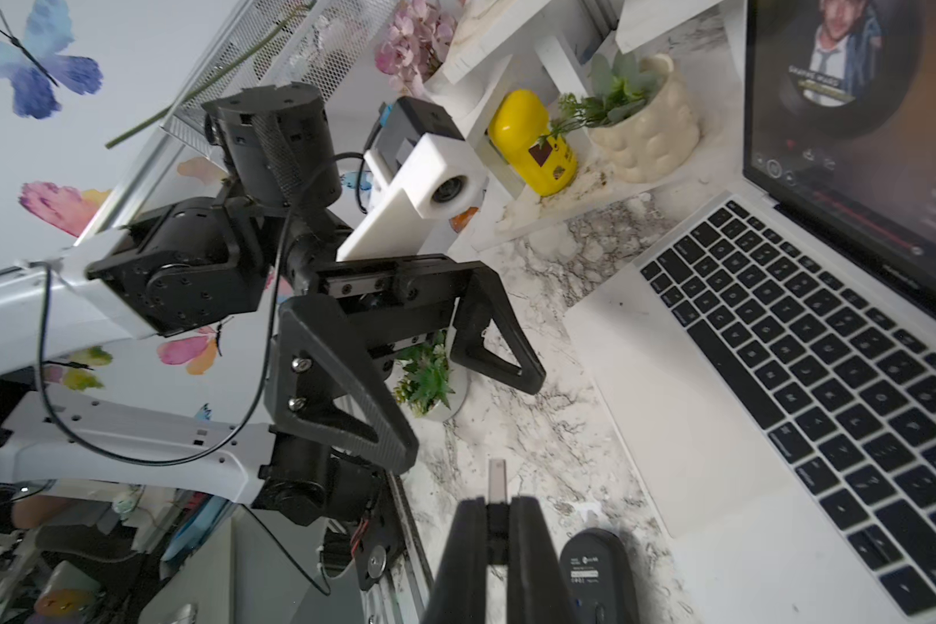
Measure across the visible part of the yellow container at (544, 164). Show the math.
True span ≈ 12.5 cm
Edge pixels: (503, 101), (563, 188)
Span in the image = √((563 − 503)² + (188 − 101)²) = 106 px
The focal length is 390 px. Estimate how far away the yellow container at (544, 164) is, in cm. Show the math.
Depth = focal length × true span ÷ span in the image = 390 × 12.5 ÷ 106 = 46.0 cm
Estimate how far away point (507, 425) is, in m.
0.42
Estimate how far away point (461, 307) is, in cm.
24.2
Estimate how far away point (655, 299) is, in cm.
36.5
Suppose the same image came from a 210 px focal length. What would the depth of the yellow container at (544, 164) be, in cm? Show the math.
Depth = focal length × true span ÷ span in the image = 210 × 12.5 ÷ 106 = 24.8 cm
